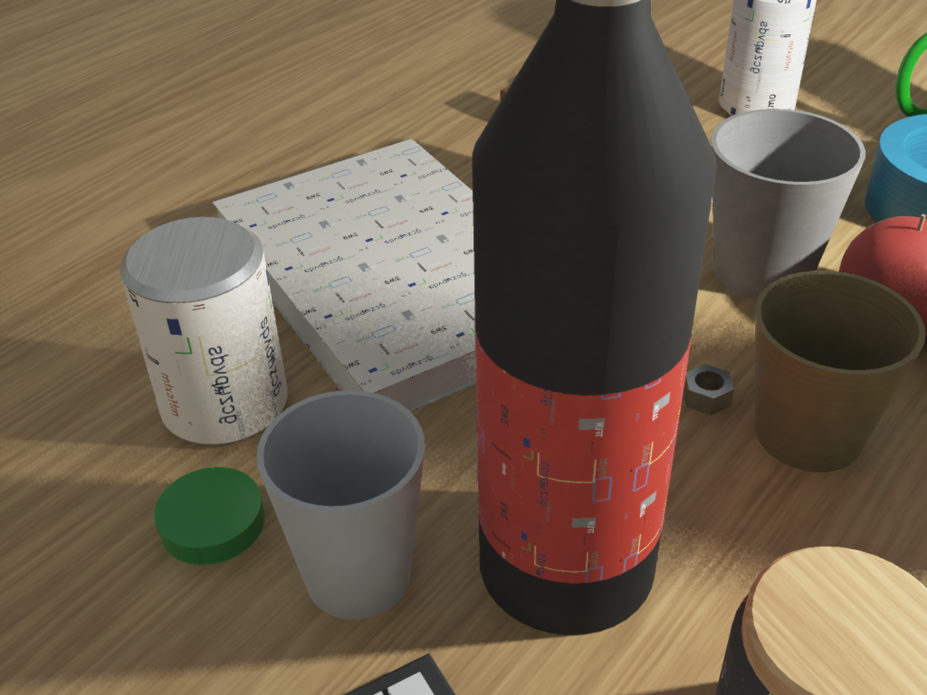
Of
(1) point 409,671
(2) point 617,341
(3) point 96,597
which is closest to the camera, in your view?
(2) point 617,341

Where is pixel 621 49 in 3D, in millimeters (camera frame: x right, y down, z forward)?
(51, -96, 345)

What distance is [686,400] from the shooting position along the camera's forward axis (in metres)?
0.623

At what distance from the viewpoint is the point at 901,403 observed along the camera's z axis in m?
0.622

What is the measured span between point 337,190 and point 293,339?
0.135m

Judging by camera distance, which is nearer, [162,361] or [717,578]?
[717,578]

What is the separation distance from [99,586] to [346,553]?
0.146 meters

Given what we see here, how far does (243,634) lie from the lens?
1.680 feet

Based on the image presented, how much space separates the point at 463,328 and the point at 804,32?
39.3 cm

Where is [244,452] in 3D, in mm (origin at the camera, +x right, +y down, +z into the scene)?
(-123, 59, 604)

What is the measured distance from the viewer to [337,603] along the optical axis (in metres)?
0.507

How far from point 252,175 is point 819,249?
422 millimetres

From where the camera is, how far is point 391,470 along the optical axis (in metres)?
0.520

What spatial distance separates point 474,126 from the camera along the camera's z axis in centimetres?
87.9

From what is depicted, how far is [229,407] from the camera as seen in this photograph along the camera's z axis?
58.7 centimetres

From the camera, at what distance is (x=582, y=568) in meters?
0.475

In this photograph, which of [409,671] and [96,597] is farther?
[96,597]
